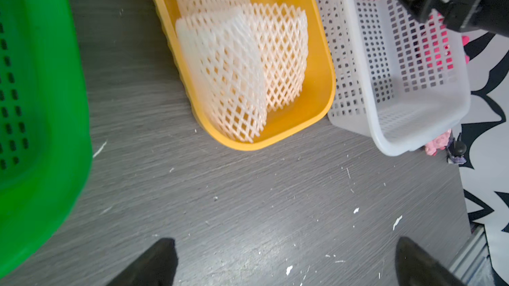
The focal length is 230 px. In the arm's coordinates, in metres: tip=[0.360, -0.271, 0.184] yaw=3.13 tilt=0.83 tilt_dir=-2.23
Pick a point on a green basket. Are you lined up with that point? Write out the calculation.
Green basket: at (19, 140)
Going straight down, the gripper lands at: (192, 200)
Error right in the picture ≈ -0.127 m
Error up in the picture ≈ 0.052 m
Picture right, in the arm's axes = (cos(yaw), sin(yaw)) = (cos(3.13), sin(3.13)) = (-1.000, 0.012)
Picture up, in the arm's axes = (-sin(yaw), cos(yaw)) = (-0.012, -1.000)
Move = error right × picture right + error up × picture up = -0.127 × (-1.000, 0.012) + 0.052 × (-0.012, -1.000) = (0.126, -0.054) m
Goal = tip + move = (0.360, -0.271) + (0.126, -0.054) = (0.486, -0.325) m
Length of the move = √(0.126² + (-0.054)²) = 0.137 m
Lined up (within 0.02 m)? 0.137 ≥ 0.02, so no
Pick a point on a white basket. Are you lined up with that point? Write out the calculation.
White basket: at (401, 101)
Going straight down, the gripper lands at: (192, 200)
Error right in the picture ≈ 0.358 m
Error up in the picture ≈ 0.139 m
Picture right, in the arm's axes = (cos(yaw), sin(yaw)) = (cos(3.13), sin(3.13)) = (-1.000, 0.012)
Picture up, in the arm's axes = (-sin(yaw), cos(yaw)) = (-0.012, -1.000)
Move = error right × picture right + error up × picture up = 0.358 × (-1.000, 0.012) + 0.139 × (-0.012, -1.000) = (-0.360, -0.135) m
Goal = tip + move = (0.360, -0.271) + (-0.360, -0.135) = (0.000, -0.406) m
Length of the move = √((-0.360)² + (-0.135)²) = 0.384 m
Lined up (within 0.02 m)? 0.384 ≥ 0.02, so no
